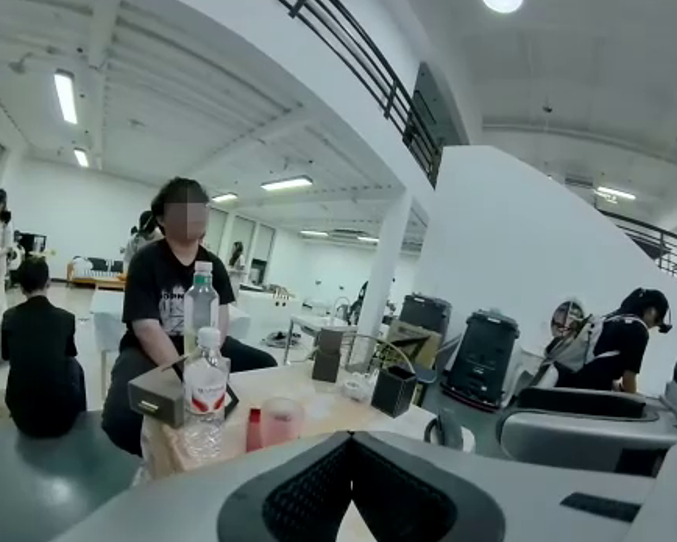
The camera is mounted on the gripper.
point <423, 252> range from camera (m): 3.42
nearer the camera, point <225, 155> or point <420, 356>: point <420, 356>
greater camera distance (point <492, 300>, point <145, 180>): point <145, 180>
point <412, 350> z-depth (m): 2.10
